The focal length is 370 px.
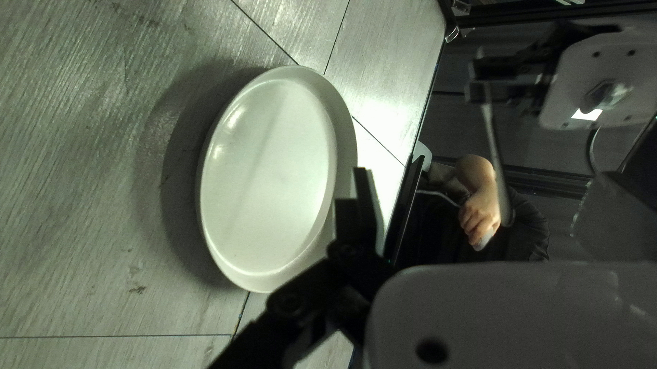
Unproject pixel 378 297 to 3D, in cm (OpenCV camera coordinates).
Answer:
(1.1, 2.4, 7.8)

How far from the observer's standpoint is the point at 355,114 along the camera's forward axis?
21.64 inches

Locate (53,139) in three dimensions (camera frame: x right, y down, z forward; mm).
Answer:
(-188, -31, 254)

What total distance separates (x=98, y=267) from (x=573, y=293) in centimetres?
31.8

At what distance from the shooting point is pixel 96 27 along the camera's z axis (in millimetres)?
265

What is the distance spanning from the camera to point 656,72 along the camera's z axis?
34.1cm

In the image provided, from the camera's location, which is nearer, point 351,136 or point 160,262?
point 160,262

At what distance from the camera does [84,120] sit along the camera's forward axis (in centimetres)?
26.7

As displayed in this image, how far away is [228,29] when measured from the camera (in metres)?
0.353

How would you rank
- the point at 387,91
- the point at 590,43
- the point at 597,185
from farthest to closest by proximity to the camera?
the point at 387,91 > the point at 590,43 > the point at 597,185

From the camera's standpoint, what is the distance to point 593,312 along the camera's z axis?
0.229 ft

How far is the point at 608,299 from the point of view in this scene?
0.072 metres

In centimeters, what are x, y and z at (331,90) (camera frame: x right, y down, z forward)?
(0.7, -11.6, 45.3)

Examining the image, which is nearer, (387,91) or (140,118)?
(140,118)

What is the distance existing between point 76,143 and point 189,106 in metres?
0.096

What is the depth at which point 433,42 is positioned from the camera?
28.87 inches

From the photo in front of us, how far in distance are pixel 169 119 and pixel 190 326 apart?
0.670 ft

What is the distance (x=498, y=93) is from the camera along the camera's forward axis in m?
0.400

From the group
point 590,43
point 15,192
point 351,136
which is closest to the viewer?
point 15,192

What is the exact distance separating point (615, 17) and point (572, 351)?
819 millimetres

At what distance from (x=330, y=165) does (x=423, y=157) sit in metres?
0.317

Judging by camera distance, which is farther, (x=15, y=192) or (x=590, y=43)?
(x=590, y=43)

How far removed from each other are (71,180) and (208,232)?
5.11 inches
